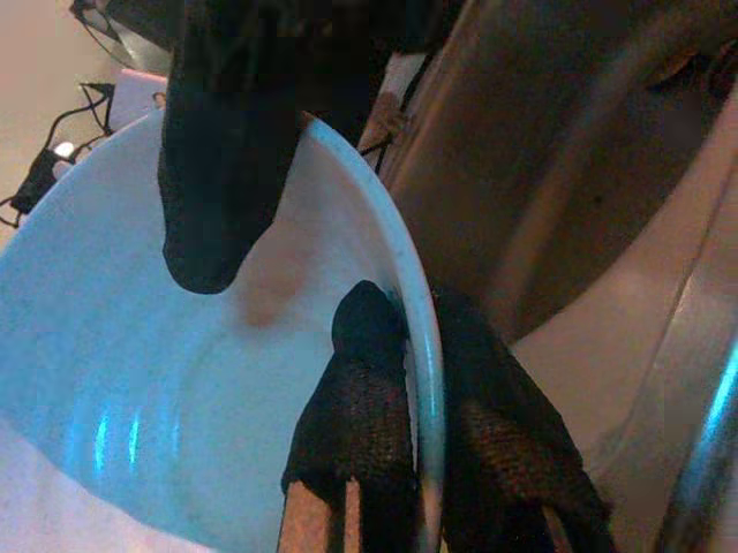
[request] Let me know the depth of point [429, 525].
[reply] 6.2 centimetres.
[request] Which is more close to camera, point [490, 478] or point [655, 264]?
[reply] Point [490, 478].
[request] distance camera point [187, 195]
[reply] 10.0 centimetres.
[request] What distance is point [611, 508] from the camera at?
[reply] 11.6 centimetres.
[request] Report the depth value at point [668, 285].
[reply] 12.7 centimetres.
